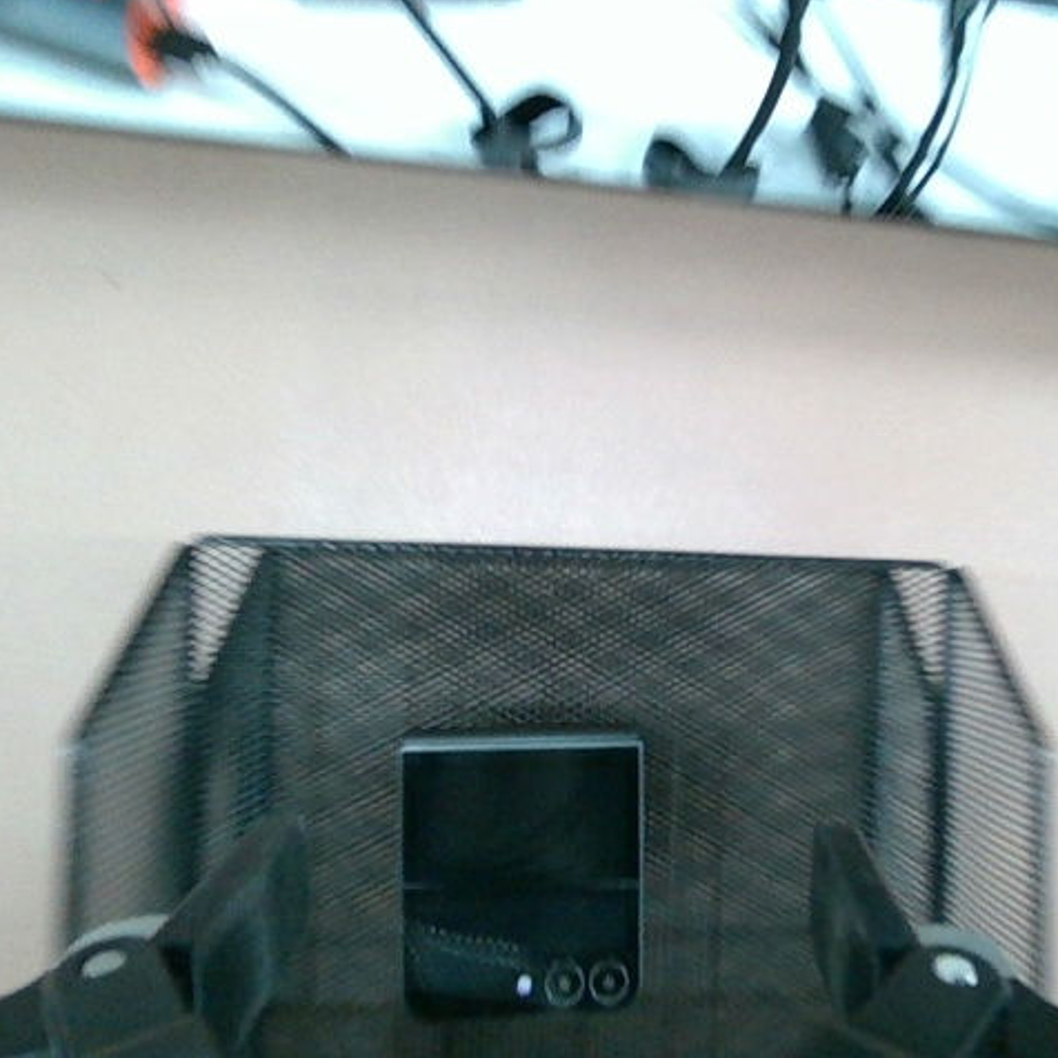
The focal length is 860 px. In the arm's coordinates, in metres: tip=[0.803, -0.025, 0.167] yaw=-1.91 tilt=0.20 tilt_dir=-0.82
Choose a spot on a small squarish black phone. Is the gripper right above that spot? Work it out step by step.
Small squarish black phone: pixel (521, 872)
Where the gripper would land: (553, 734)
Error right in the image ≈ -0.010 m
Error up in the image ≈ -0.043 m
Image right, in the arm's axes = (cos(yaw), sin(yaw)) = (cos(-1.91), sin(-1.91)) = (-0.333, -0.943)
Image up, in the arm's axes = (-sin(yaw), cos(yaw)) = (0.943, -0.333)
Move = error right × image right + error up × image up = -0.010 × (-0.333, -0.943) + (-0.043) × (0.943, -0.333) = (-0.037, 0.024) m
Target = tip + move = (0.803, -0.025) + (-0.037, 0.024) = (0.766, -0.001) m
Length of the move = √((-0.037)² + 0.024²) = 0.044 m
Lined up (within 0.02 m)? 0.044 ≥ 0.02, so no
